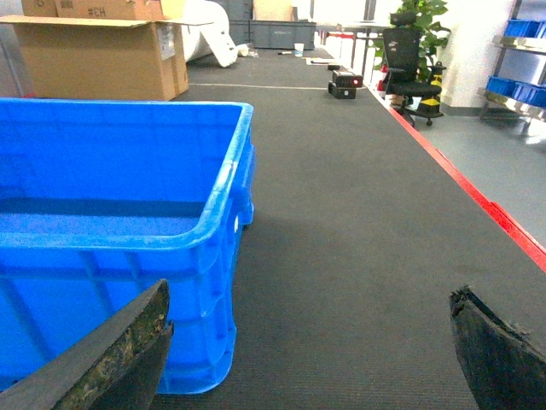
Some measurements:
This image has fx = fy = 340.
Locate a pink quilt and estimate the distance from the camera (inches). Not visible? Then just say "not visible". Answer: not visible
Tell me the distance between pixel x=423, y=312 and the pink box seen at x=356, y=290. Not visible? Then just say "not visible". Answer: not visible
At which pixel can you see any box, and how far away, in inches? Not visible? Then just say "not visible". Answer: x=112, y=154, 19.6 in
